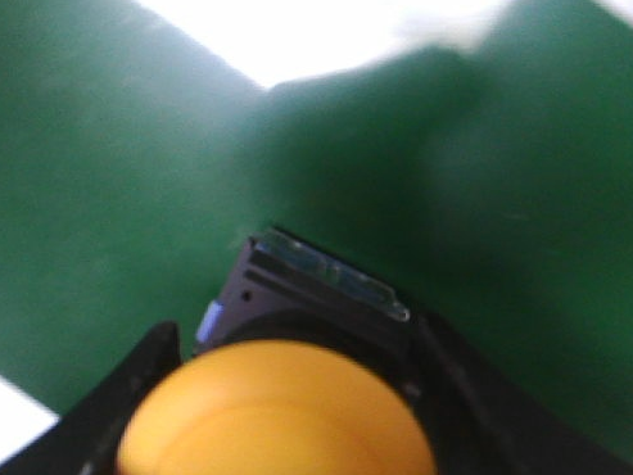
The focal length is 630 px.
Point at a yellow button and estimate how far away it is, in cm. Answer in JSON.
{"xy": [265, 429], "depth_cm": 6.6}
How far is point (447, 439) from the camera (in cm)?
7.5
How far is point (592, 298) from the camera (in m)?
0.138
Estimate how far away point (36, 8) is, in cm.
14.2
